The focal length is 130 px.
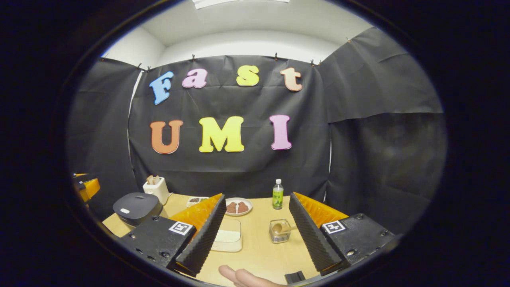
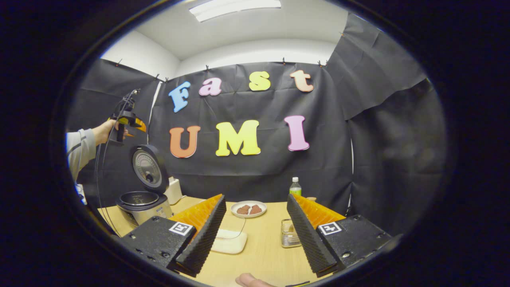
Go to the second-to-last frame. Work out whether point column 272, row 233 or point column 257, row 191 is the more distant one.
Point column 257, row 191
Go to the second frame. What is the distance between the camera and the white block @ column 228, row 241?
About 33 cm
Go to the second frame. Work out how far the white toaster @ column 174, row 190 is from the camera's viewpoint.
About 68 cm
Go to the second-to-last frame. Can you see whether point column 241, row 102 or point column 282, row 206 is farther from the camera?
Point column 241, row 102
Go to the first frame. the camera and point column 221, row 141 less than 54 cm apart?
No
